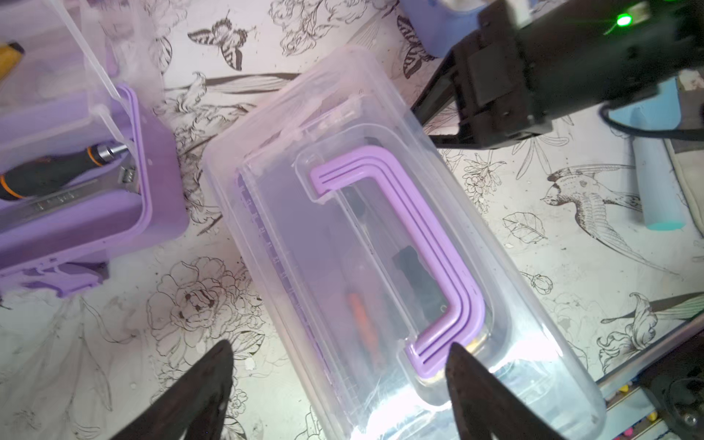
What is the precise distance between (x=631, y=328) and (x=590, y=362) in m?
0.058

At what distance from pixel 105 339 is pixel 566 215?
21.46 inches

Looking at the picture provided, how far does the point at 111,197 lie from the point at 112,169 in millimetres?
32

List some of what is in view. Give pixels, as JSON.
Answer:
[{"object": "lilac handle", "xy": [428, 238]}]

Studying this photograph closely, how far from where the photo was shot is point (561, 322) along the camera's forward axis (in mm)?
266

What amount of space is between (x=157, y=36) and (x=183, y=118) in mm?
132

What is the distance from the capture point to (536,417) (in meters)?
0.061

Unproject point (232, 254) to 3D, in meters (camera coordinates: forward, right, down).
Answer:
(0.291, -0.128, 0.042)

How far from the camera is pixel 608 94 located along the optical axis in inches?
5.19

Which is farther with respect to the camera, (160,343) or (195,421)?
(160,343)

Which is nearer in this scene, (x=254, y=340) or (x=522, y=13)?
(x=522, y=13)

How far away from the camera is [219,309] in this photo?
27.9 cm

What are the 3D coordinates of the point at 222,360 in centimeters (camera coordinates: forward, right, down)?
(8.6, -4.1, 4.7)

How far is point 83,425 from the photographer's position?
0.262m

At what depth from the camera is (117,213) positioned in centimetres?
30.4

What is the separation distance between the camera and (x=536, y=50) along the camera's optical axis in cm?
14.1

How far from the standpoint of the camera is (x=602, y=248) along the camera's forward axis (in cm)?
27.9
